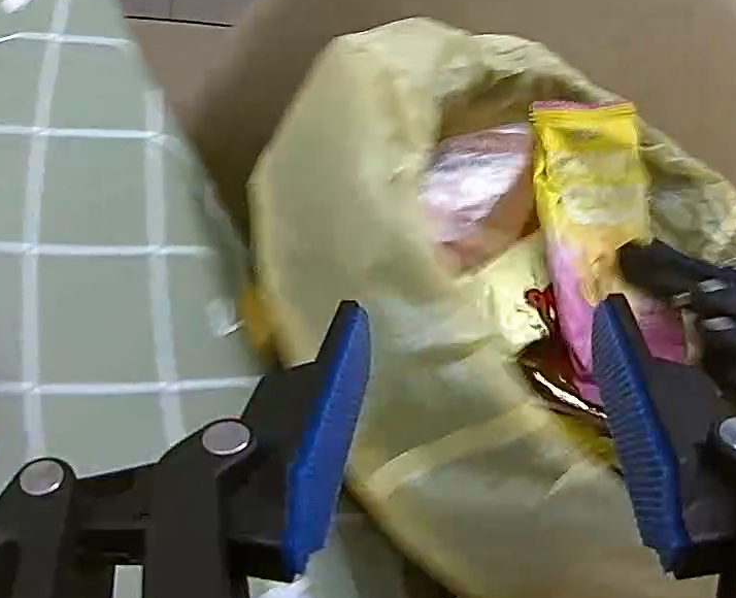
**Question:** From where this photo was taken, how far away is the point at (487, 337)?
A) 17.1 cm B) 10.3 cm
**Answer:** A

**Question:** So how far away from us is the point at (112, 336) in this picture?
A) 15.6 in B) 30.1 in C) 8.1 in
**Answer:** C

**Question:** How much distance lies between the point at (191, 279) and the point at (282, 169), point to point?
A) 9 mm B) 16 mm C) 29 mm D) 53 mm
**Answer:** D

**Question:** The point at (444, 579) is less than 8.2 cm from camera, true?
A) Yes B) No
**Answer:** B

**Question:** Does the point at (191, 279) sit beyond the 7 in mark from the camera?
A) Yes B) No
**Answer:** A

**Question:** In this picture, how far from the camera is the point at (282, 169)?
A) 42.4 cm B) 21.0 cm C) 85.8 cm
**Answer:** B

